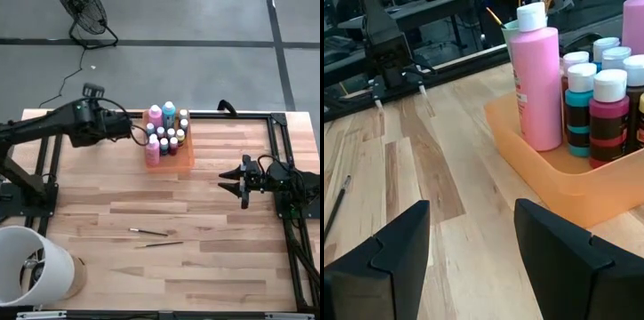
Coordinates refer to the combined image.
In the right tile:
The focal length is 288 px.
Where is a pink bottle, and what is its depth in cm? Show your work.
Location: (535, 82)
Endpoints: (515, 77), (559, 75)
Apparent size = sqrt((559 - 515)**2 + (77 - 75)**2) = 44 px
Actual size ~ 4.7 cm
Distance = focal length * actual size / apparent size = 288 * 4.7 / 44 = 30.8 cm
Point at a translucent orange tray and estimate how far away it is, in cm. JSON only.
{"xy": [622, 181], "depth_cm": 22.6}
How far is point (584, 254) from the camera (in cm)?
6.4
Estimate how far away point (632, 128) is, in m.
0.28
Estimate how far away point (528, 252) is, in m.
0.09
